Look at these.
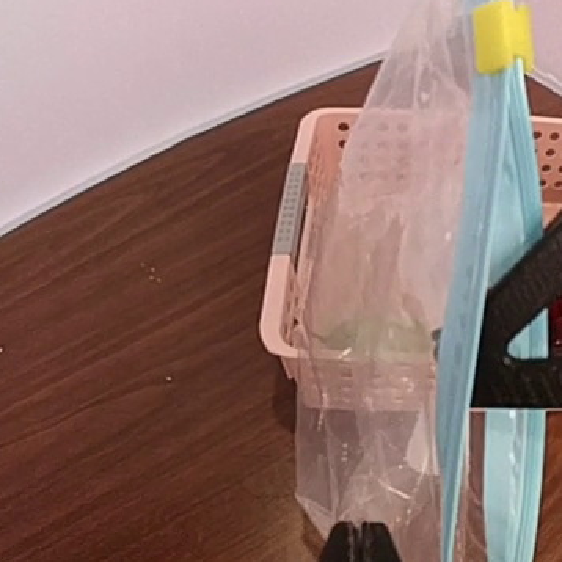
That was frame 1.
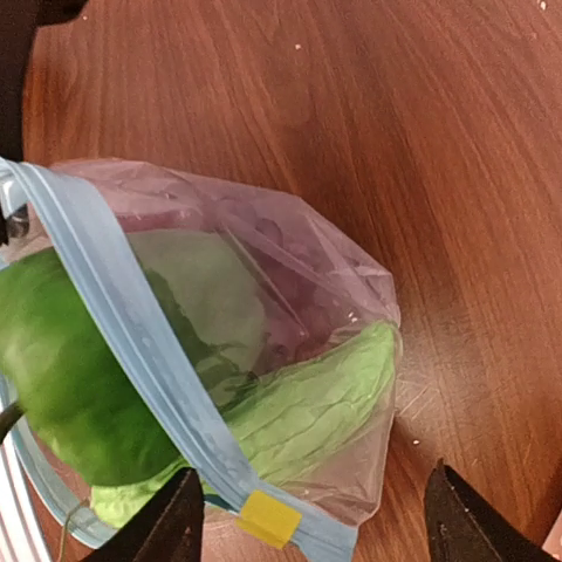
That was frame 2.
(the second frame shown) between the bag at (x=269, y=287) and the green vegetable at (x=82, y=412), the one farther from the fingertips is the bag.
